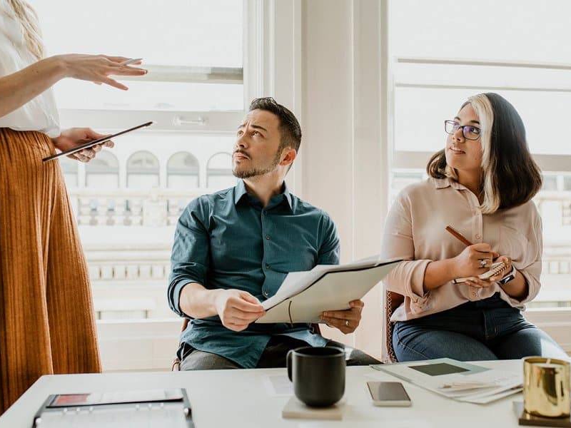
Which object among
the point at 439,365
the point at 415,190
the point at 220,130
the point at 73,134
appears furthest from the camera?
the point at 220,130

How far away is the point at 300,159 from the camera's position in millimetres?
2367

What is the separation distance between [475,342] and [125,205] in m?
1.55

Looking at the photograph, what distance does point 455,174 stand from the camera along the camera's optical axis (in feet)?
6.98

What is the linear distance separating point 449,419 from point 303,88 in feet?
5.50

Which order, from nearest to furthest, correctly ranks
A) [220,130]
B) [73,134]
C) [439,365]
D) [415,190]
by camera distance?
[439,365] < [73,134] < [415,190] < [220,130]

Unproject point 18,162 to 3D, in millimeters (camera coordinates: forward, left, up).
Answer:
(1461, 672, 129)

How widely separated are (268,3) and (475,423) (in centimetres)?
195

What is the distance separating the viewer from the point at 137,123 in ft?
7.80

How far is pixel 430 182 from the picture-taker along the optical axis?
2.11 m

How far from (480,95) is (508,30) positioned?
81 centimetres

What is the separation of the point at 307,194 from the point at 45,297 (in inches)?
46.7

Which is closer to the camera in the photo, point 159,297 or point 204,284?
point 204,284

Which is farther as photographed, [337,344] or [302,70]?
[302,70]

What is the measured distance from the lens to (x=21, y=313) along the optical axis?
1.43 m

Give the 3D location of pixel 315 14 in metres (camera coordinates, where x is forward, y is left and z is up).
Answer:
(2.43, -0.12, 0.84)

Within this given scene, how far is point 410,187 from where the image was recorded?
2.08 meters

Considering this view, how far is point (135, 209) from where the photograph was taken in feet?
8.35

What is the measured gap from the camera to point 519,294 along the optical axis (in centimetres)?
197

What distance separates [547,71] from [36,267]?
237cm

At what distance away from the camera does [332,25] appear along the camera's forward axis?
8.02 ft

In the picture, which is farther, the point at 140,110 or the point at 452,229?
the point at 140,110

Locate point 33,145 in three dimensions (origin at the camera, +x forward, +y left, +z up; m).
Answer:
(1.53, 0.67, 0.18)
